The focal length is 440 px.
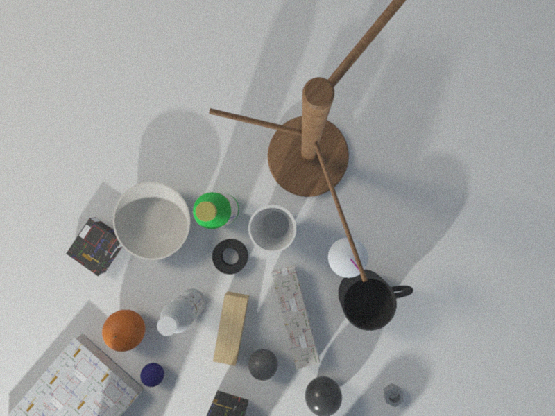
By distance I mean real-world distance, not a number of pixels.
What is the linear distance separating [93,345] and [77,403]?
0.340ft

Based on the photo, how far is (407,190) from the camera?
797 millimetres

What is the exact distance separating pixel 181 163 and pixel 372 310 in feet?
1.460

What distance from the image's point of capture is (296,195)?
0.797 m

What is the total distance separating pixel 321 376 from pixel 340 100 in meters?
0.499

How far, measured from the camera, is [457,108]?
2.588 feet

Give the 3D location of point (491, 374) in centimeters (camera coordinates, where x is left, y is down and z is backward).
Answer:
(-38.9, 30.2, -79.6)

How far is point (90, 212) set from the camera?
2.721 feet

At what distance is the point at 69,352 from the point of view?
2.647 ft

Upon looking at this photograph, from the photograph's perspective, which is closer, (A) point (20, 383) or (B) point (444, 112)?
(B) point (444, 112)

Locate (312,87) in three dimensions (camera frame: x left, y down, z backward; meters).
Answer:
(-0.025, -0.088, -0.317)

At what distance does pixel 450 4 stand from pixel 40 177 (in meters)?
0.822

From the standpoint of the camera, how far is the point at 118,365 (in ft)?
2.729

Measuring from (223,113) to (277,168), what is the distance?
30.8 centimetres

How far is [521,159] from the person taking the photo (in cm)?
78.5

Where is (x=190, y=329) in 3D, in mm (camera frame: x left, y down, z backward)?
(164, 229, -824)

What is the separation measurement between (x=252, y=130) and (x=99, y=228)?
0.334m

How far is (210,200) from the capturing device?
688mm

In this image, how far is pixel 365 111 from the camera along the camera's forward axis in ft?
2.617
